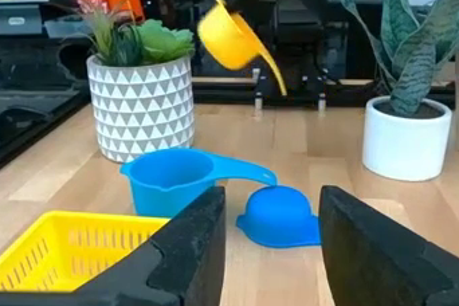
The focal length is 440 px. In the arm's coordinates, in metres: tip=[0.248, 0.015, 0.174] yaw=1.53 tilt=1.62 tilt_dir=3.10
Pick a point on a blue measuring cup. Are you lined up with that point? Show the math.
Blue measuring cup: at (171, 175)
Where the gripper would land if lowered straight down: below the image
Error right in the image ≈ -0.073 m
Error up in the image ≈ 0.325 m
Image right, in the arm's axes = (cos(yaw), sin(yaw)) = (cos(1.53), sin(1.53)) = (0.041, 0.999)
Image up, in the arm's axes = (-sin(yaw), cos(yaw)) = (-0.999, 0.041)
Move = error right × image right + error up × image up = -0.073 × (0.041, 0.999) + 0.325 × (-0.999, 0.041) = (-0.328, -0.060) m
Target = tip + move = (0.248, 0.015) + (-0.328, -0.060) = (-0.080, -0.045) m
Distance to move = √((-0.328)² + (-0.060)²) = 0.333 m
Lined up (within 0.02 m)? 0.333 ≥ 0.02, so no
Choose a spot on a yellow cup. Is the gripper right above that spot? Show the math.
Yellow cup: at (228, 36)
Where the gripper would land if lowered straight down: below the image
Error right in the image ≈ -0.013 m
Error up in the image ≈ 0.428 m
Image right, in the arm's axes = (cos(yaw), sin(yaw)) = (cos(1.53), sin(1.53)) = (0.041, 0.999)
Image up, in the arm's axes = (-sin(yaw), cos(yaw)) = (-0.999, 0.041)
Move = error right × image right + error up × image up = -0.013 × (0.041, 0.999) + 0.428 × (-0.999, 0.041) = (-0.428, 0.005) m
Target = tip + move = (0.248, 0.015) + (-0.428, 0.005) = (-0.180, 0.020) m
Distance to move = √((-0.428)² + 0.005²) = 0.428 m
Lined up (within 0.02 m)? 0.428 ≥ 0.02, so no
